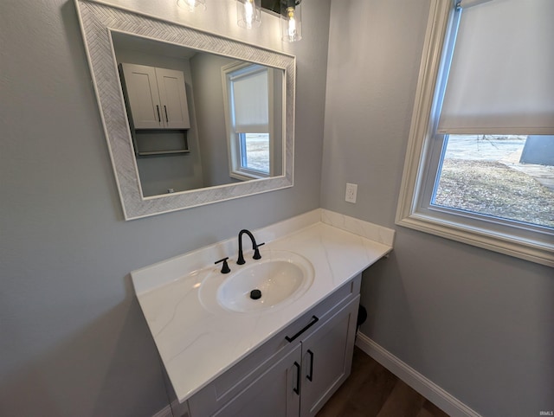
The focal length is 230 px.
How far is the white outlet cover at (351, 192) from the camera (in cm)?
146.3
